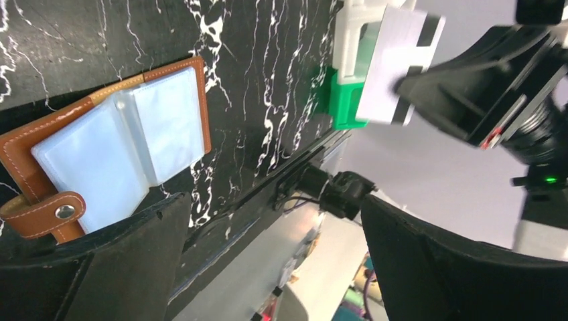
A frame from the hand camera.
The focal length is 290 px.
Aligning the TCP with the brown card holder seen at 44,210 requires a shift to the left.
